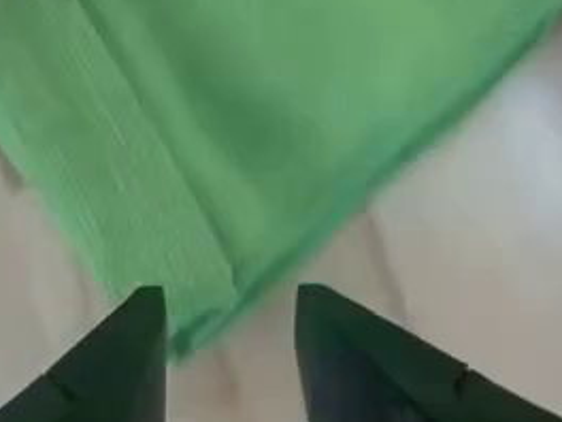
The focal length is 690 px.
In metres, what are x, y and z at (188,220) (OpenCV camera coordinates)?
(-0.023, 0.002, 0.171)

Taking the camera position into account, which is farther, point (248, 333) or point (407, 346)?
point (248, 333)

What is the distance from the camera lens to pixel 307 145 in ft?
0.555

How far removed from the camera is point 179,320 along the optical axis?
17.0cm

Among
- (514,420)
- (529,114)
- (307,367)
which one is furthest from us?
(529,114)

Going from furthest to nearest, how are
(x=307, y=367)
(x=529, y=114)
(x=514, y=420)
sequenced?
(x=529, y=114)
(x=307, y=367)
(x=514, y=420)

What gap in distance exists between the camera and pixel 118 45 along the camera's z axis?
0.578ft

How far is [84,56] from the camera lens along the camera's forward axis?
177 millimetres

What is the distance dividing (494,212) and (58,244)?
11.0 cm

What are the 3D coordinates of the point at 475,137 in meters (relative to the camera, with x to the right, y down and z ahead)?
(0.044, -0.017, 0.169)

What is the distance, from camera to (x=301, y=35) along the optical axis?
17.1 centimetres

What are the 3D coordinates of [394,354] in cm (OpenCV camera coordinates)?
(1.2, 1.6, 8.2)

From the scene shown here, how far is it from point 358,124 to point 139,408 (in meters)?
0.111

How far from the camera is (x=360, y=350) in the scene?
0.270ft

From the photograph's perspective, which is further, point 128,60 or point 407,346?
point 128,60

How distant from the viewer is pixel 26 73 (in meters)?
0.179

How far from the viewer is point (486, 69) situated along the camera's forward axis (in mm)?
165

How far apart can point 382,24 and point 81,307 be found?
4.12 inches

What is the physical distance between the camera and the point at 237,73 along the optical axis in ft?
0.567

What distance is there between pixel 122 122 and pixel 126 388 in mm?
116

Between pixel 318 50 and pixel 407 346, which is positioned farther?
pixel 318 50

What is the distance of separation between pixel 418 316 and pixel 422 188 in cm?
3.0

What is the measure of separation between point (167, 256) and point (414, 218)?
6.0 cm
